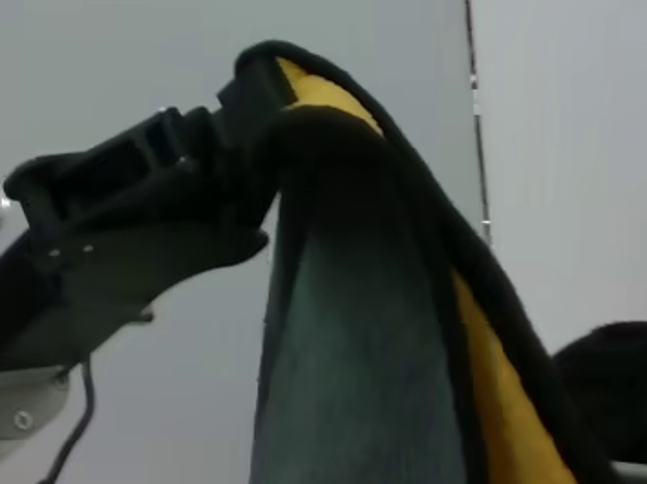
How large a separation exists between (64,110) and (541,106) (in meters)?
0.36

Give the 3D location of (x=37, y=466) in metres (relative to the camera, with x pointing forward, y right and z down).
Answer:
(0.786, -0.201, 0.158)

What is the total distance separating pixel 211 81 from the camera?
0.86 m

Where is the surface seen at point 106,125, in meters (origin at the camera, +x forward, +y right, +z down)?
(0.826, -0.163, -0.088)

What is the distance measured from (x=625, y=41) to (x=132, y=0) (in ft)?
1.20

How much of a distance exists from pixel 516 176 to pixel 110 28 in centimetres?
34.2

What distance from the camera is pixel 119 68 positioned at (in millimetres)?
832

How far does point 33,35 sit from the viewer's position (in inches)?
31.94

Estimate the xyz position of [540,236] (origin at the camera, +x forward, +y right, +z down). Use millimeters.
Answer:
(874, 169, -5)

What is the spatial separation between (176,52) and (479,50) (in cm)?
26.0

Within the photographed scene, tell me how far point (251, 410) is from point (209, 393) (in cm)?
3.5

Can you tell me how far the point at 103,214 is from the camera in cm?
28.6

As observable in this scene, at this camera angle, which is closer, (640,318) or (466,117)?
(640,318)

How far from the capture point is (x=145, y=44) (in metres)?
0.84

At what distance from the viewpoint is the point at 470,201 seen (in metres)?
0.93

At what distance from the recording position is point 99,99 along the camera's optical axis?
2.705 feet

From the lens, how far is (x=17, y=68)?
0.81 meters

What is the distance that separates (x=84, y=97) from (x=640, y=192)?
1.332ft

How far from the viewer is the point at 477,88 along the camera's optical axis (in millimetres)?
938
